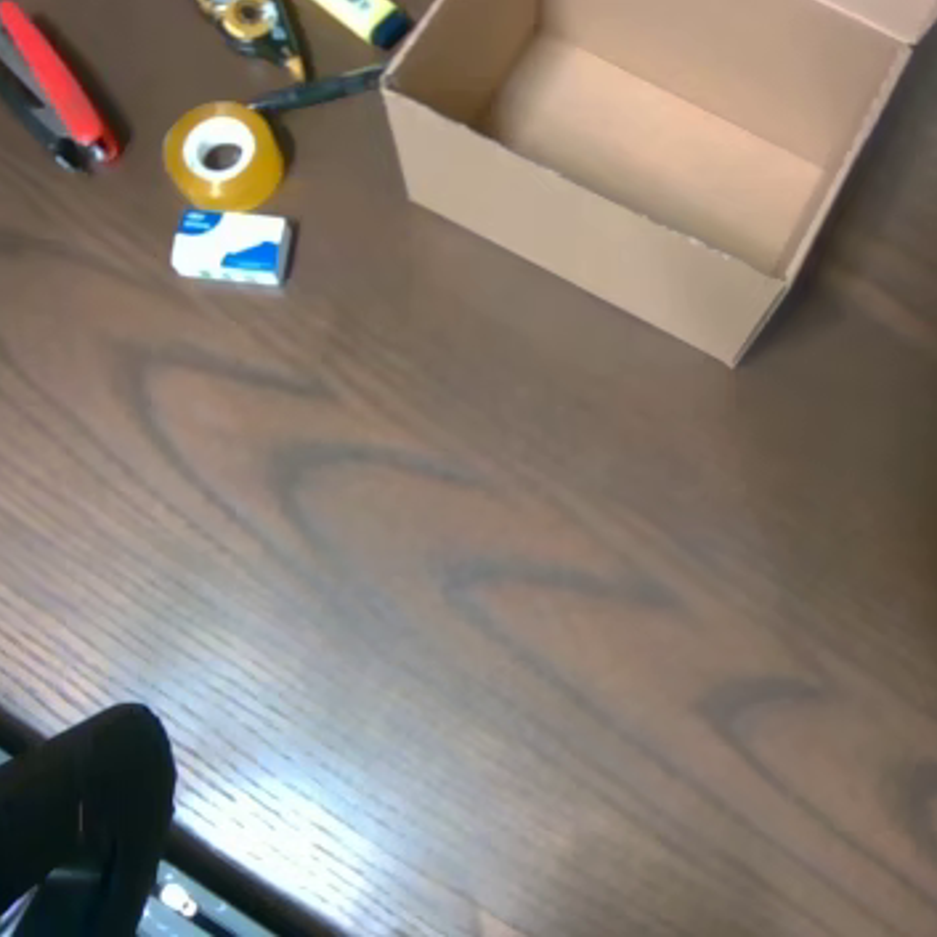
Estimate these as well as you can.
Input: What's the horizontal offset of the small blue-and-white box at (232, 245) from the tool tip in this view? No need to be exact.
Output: Roughly 17 cm to the left.
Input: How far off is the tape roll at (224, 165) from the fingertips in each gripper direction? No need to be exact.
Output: 18 cm to the left, 2 cm up and 39 cm forward from the fingertips.
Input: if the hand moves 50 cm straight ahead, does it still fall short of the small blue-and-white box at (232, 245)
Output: No
